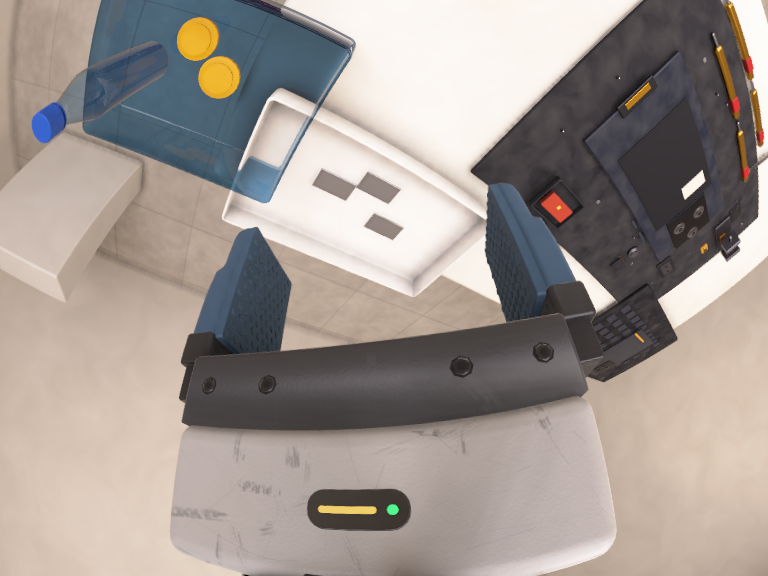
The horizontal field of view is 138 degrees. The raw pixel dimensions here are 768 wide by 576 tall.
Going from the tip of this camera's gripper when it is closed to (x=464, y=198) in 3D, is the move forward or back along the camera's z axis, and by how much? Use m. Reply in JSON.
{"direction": "forward", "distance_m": 0.326}

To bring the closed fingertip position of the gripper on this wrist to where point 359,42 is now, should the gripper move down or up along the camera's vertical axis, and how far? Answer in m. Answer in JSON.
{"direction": "up", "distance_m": 0.278}

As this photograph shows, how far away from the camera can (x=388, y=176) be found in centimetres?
45.3

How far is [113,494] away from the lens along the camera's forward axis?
35.46 inches

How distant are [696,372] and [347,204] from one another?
9.674 ft

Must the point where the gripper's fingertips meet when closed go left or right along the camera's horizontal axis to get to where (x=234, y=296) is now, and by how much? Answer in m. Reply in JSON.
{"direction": "left", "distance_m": 0.047}

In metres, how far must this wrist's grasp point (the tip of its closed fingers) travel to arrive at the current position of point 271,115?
0.35

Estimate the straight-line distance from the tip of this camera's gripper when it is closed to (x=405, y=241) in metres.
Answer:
0.43

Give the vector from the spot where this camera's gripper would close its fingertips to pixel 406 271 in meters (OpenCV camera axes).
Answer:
(0.047, -0.012, 0.489)

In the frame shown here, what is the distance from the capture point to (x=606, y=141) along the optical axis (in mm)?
379

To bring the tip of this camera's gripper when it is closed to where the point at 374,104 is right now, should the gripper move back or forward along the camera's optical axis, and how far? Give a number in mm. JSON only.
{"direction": "forward", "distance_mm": 246}

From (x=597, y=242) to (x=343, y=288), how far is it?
4.776 feet

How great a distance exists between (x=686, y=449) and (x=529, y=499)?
3024 mm

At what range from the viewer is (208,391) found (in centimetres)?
6.8

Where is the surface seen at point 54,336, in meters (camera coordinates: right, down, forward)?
(-1.813, 0.267, 1.064)

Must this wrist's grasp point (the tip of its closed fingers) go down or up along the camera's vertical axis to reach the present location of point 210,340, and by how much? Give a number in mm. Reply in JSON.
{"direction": "down", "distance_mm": 36}

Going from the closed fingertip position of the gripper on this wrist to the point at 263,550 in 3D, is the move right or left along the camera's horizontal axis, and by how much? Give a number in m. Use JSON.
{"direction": "left", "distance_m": 0.020}

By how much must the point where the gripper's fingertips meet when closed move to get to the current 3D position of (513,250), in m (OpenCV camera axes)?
(0.043, 0.009, -0.037)

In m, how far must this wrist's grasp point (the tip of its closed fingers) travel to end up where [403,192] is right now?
0.37

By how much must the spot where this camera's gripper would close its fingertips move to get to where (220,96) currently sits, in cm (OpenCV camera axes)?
(-21.2, -23.1, 19.8)
